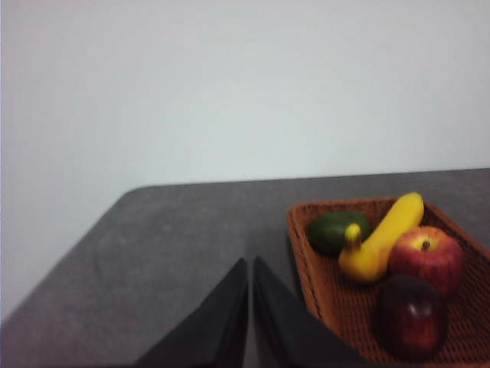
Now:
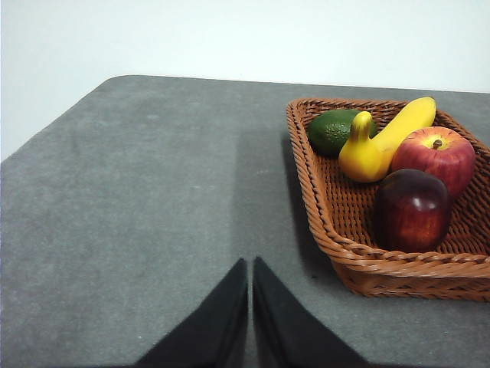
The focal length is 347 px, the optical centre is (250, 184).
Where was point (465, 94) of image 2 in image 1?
[455, 173]
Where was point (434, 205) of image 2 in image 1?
[428, 312]
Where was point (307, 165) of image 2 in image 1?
[308, 276]
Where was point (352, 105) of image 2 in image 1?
[347, 205]
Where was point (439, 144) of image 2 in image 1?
[428, 245]
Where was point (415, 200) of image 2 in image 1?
[410, 308]
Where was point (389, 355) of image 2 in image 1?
out of view
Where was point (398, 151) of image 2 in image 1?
[392, 252]
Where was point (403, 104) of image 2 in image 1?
[392, 200]
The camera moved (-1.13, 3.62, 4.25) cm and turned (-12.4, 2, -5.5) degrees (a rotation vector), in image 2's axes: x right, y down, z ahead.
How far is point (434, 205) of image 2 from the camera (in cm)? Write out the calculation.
Same point in image 1: (428, 312)
Lens distortion: small
Corrected for the turn = (428, 312) rotated by (12.4, -2, 5.5) degrees = (395, 245)
Disparity in y = 245 - 205 = 40 px
Pixels from centre = 245 - 184 = 61 px
Depth = (focal length * move down - pixels from centre * move ahead) / disparity = (347 * 3.62 - 61 * 4.25) / 40 = (1256.14 - 259.25) / 40 = 996.89 / 40 = 24.9 cm
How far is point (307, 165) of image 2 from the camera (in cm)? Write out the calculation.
Same point in image 1: (308, 276)
Lens distortion: small
Corrected for the turn = (308, 276) rotated by (12.4, -2, 5.5) degrees = (289, 203)
Disparity in y = 203 - 165 = 38 px
Pixels from centre = 203 - 184 = 19 px
Depth = (focal length * move down - pixels from centre * move ahead) / disparity = (347 * 3.62 - 19 * 4.25) / 38 = (1256.14 - 80.75) / 38 = 1175.39 / 38 = 30.9 cm
